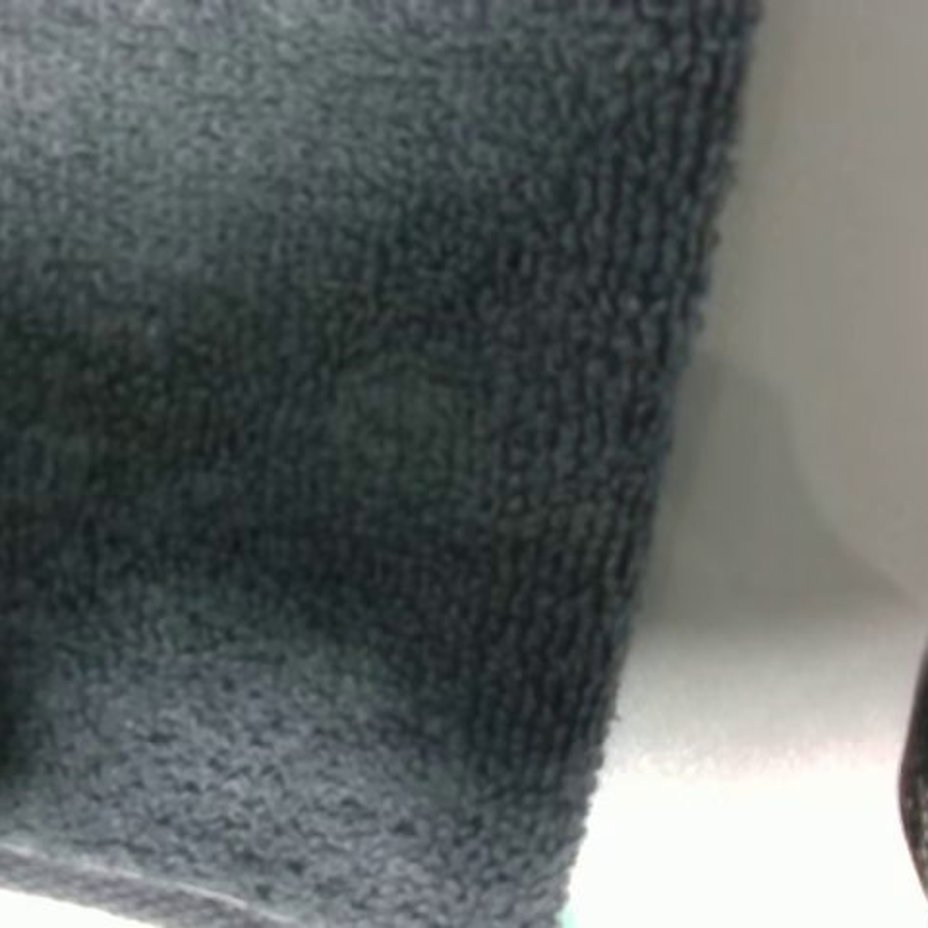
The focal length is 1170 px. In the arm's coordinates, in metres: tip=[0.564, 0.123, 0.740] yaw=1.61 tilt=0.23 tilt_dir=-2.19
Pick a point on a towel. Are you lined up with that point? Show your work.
Towel: pixel (231, 426)
Going straight down, the gripper lands at: (410, 753)
Gap right in the image ~ -0.016 m
Gap up in the image ~ 0.037 m
Image right, in the arm's axes = (cos(yaw), sin(yaw)) = (cos(1.61), sin(1.61)) = (-0.039, 0.999)
Image up, in the arm's axes = (-sin(yaw), cos(yaw)) = (-0.999, -0.039)
Move = gap right * image right + gap up * image up = -0.016 * (-0.039, 0.999) + 0.037 * (-0.999, -0.039) = (-0.036, -0.017) m
Target = tip + move = (0.564, 0.123) + (-0.036, -0.017) = (0.528, 0.106) m
Distance to move = sqrt((-0.036)**2 + (-0.017)**2) = 0.040 m
Lined up (within 0.02 m)? 0.040 >= 0.02, so no
